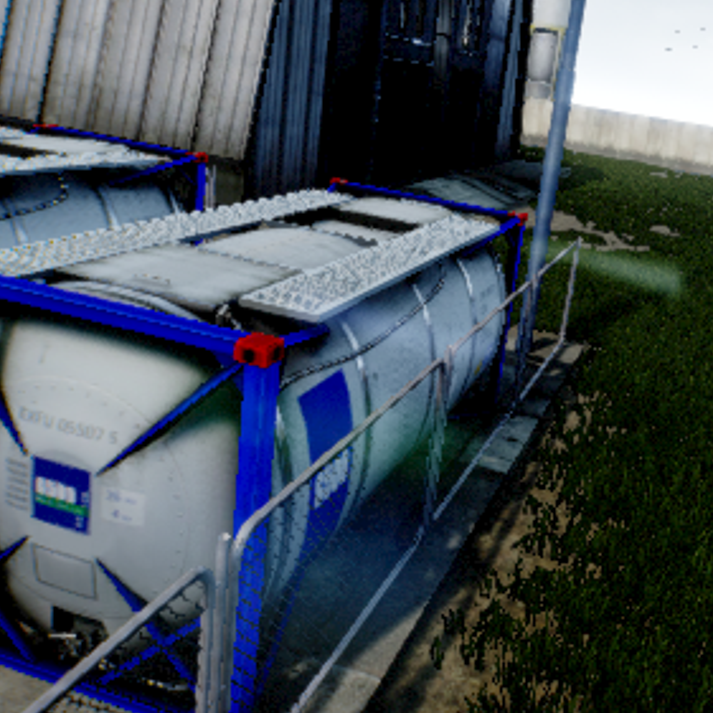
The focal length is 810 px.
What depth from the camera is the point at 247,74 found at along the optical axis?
19.7 m

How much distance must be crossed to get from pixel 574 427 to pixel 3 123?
17406mm

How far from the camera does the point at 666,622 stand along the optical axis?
7638 mm

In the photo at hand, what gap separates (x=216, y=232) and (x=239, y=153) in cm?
1222

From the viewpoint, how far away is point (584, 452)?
1091cm

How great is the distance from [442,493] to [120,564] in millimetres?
4411

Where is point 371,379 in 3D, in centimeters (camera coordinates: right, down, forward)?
(18, 19, 728)

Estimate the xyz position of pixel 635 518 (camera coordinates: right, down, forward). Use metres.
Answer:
(3.42, 1.98, 9.59)

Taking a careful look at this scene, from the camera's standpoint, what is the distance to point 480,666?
7155mm

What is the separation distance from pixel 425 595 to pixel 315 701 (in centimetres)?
164

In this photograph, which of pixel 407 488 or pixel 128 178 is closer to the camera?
pixel 407 488

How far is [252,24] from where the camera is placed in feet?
64.2

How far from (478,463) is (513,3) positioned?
33051mm

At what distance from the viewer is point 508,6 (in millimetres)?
37240

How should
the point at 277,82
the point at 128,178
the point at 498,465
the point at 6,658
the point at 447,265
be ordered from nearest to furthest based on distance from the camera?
the point at 6,658
the point at 447,265
the point at 498,465
the point at 128,178
the point at 277,82

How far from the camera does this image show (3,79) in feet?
73.5

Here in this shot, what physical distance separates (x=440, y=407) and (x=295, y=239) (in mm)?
2205

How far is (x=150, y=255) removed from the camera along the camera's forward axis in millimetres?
7181

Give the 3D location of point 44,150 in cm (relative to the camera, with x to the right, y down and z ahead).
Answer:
(-408, -283, 1185)

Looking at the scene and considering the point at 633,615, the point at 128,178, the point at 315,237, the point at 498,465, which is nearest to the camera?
the point at 633,615

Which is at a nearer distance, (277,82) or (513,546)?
(513,546)

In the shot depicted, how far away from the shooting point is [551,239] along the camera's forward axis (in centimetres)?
2448
